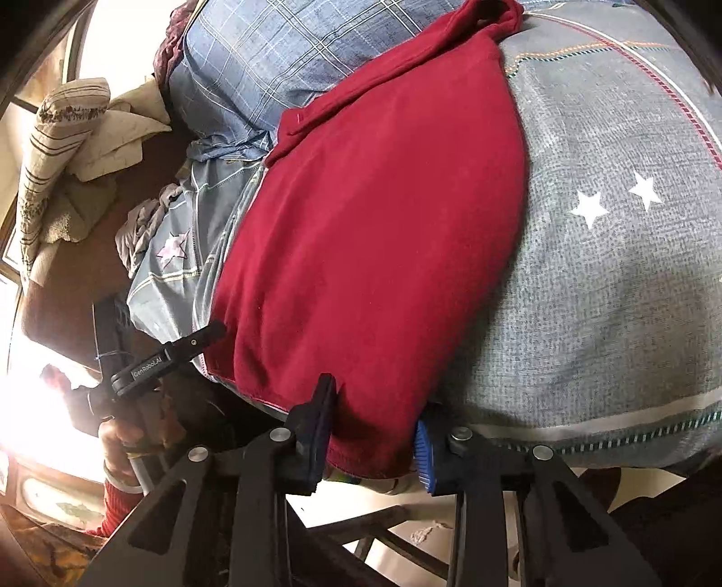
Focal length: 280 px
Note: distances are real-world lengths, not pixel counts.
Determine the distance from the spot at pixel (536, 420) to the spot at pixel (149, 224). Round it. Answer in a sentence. A string stretched from the spot at pixel (536, 420) to the spot at pixel (149, 224) would measure 0.76 meters.
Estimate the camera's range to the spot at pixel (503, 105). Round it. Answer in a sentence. The camera is separated from the spot at pixel (503, 105) by 0.10 meters.
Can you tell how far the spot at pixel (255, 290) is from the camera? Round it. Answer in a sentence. The distance from the camera to the spot at pixel (255, 290) is 0.18 meters.
